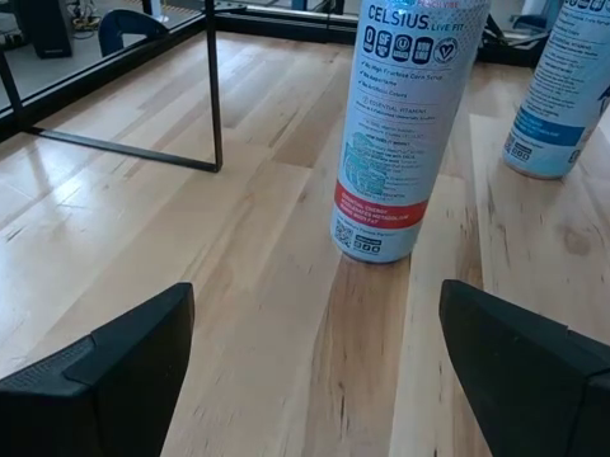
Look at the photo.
Up or down in image to aim the fingers at the can at (418, 33): Up
sideways alignment to the can at (418, 33): Right: 4.8 centimetres
lens-to-can at (418, 33) distance: 17.1 centimetres
